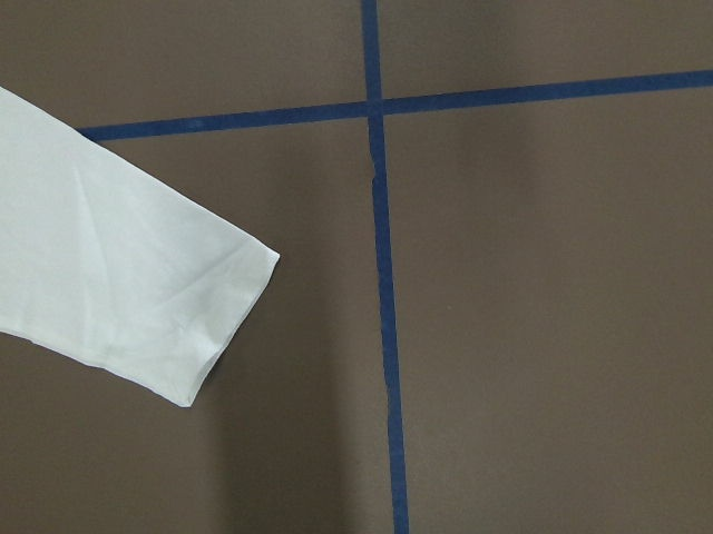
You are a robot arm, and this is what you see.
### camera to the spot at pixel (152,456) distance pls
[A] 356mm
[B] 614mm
[A] 356mm

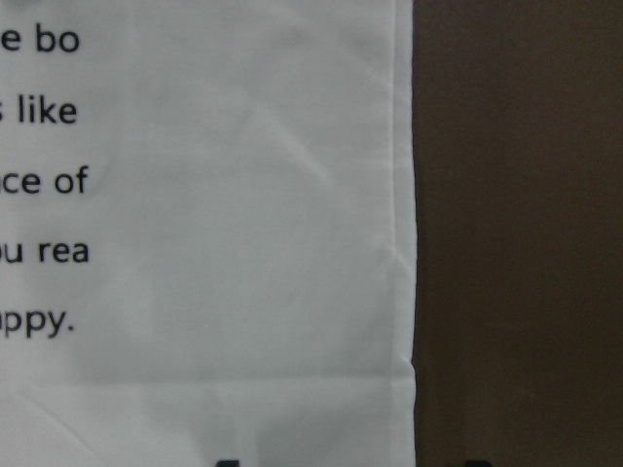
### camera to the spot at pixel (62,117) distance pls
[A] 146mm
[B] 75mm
[A] 146mm

